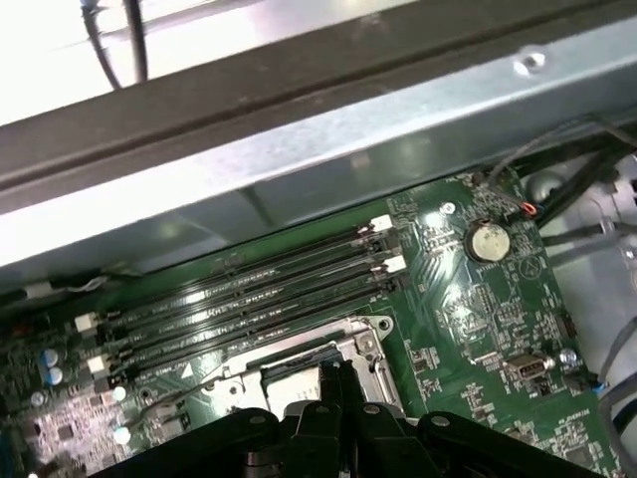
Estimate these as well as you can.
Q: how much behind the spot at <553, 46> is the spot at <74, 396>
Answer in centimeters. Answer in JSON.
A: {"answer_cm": 14.0}
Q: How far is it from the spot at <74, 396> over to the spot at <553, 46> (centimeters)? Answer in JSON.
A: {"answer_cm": 23.9}
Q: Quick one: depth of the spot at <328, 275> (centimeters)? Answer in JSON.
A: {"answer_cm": 20.6}
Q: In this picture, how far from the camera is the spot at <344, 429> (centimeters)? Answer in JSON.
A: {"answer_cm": 11.1}
